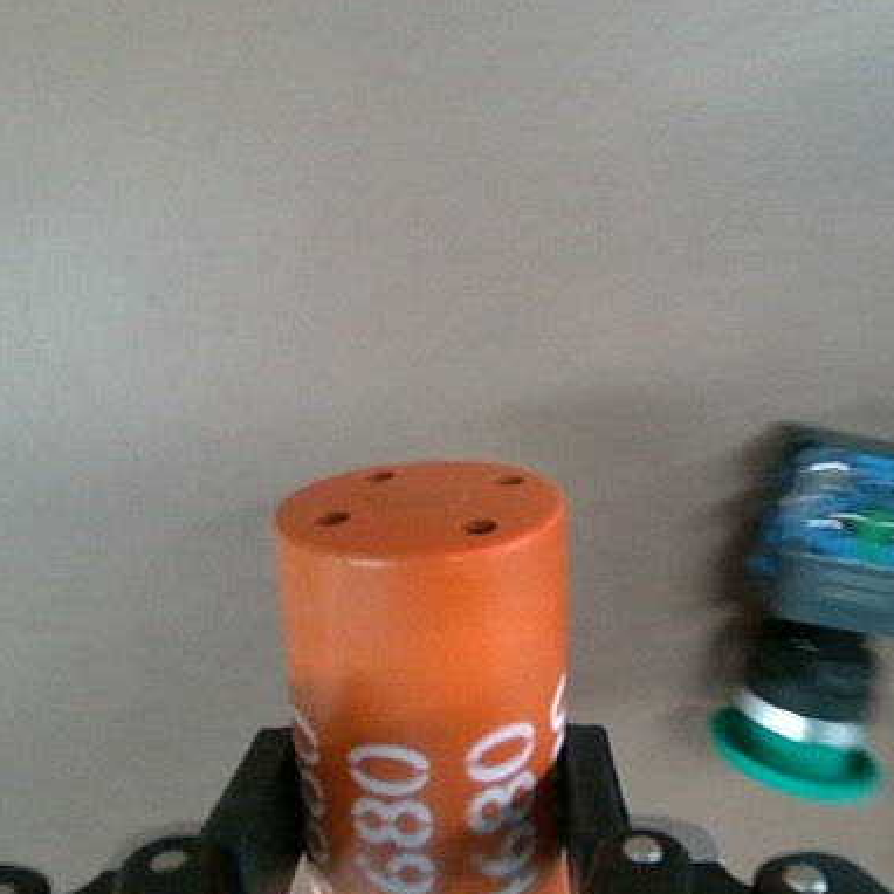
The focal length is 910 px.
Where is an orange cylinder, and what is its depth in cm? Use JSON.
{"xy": [422, 569], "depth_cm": 12.9}
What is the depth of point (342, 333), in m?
0.21
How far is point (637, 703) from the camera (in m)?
0.23
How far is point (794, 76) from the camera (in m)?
0.20
